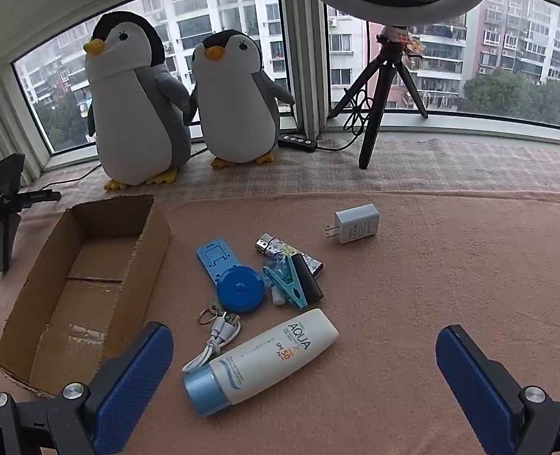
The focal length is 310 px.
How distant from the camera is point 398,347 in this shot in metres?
0.260

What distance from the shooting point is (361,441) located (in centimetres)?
20.6

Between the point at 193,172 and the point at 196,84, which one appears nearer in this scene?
the point at 196,84

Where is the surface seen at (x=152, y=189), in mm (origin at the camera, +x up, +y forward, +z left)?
(65, 494, 214)

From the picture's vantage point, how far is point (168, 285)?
34.6cm

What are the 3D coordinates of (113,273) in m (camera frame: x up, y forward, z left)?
(-0.059, 0.363, 0.218)

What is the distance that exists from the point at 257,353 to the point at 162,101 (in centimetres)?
39.9

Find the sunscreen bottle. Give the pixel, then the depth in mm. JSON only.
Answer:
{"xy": [261, 364], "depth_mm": 243}

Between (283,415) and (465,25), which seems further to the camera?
(465,25)

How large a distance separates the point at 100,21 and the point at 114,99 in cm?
14.7

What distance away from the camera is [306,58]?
0.427 metres

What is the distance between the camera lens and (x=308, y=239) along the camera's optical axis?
368mm

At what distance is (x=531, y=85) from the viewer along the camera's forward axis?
0.436 meters

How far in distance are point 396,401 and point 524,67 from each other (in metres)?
0.635

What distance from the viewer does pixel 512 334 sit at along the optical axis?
23.9 cm

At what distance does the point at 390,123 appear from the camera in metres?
0.524

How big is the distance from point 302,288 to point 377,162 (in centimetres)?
26.2

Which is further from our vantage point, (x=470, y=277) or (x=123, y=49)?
(x=123, y=49)
